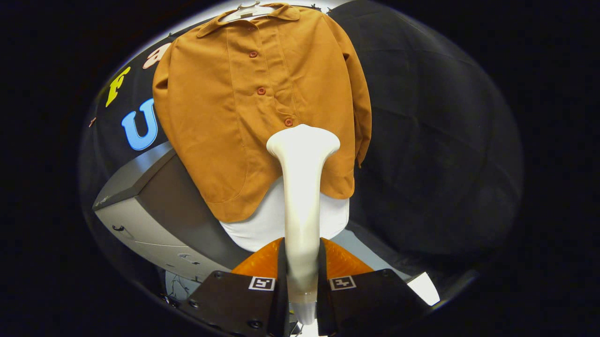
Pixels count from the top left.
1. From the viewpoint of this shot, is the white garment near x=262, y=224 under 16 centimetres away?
no
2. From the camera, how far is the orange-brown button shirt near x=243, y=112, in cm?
23.4
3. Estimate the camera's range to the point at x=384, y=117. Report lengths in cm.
56.0
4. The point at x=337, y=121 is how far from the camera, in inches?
11.4
